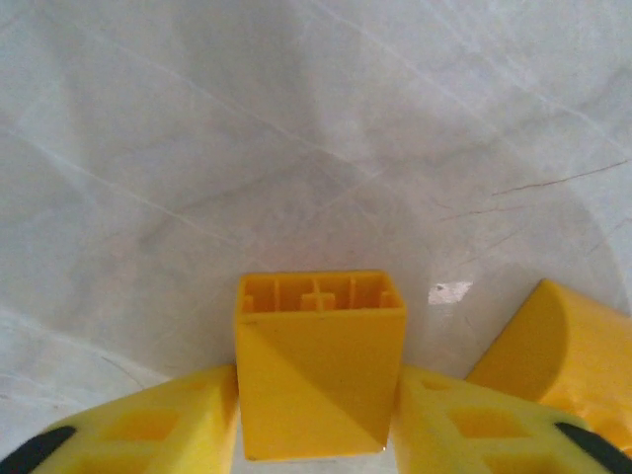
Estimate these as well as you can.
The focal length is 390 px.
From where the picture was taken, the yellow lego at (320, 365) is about 3 in away.
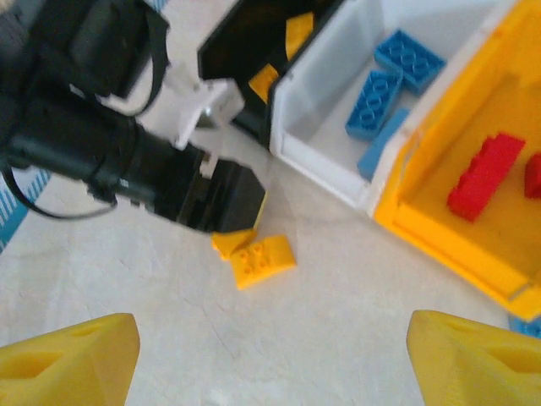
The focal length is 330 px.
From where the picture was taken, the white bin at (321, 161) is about 11 in away.
